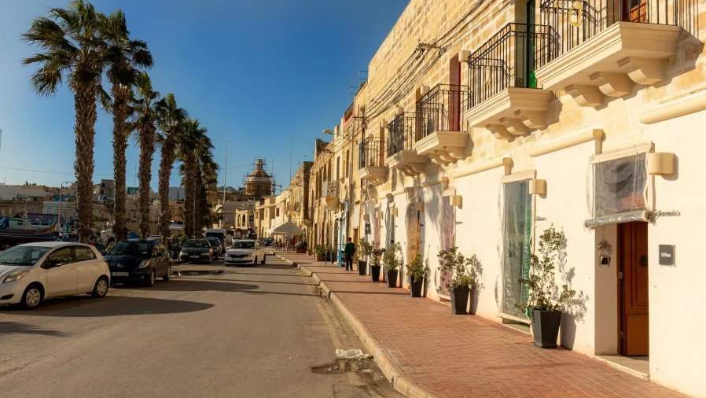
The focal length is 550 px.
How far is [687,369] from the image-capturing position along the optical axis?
585 centimetres

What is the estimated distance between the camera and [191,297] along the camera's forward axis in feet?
50.6

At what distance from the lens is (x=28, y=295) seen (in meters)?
12.0

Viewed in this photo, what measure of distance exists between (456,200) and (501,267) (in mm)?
2736

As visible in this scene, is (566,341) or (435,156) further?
(435,156)

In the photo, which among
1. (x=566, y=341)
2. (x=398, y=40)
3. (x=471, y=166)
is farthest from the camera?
(x=398, y=40)

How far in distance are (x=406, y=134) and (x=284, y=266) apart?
19.1 m

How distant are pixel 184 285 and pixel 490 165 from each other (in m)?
12.4

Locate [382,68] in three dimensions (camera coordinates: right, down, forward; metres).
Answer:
(1.21, -5.33, 22.35)

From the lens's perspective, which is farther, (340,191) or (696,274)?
(340,191)

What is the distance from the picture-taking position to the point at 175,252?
36.0 m

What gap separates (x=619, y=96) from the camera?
7.36 m

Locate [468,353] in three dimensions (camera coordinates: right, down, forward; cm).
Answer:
(171, 227, 803)

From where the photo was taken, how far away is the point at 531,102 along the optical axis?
30.2ft

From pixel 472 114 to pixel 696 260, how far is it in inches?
225

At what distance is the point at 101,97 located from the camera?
23.1 m

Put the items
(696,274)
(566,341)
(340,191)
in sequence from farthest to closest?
(340,191) > (566,341) > (696,274)

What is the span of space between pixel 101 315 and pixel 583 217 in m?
9.66

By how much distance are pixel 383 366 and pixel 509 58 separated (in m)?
6.65

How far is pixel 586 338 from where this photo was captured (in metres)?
7.87

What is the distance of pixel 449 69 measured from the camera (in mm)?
14445

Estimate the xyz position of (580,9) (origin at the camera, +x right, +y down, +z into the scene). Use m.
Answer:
(3.49, -2.91, 8.37)

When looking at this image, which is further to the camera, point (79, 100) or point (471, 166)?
point (79, 100)
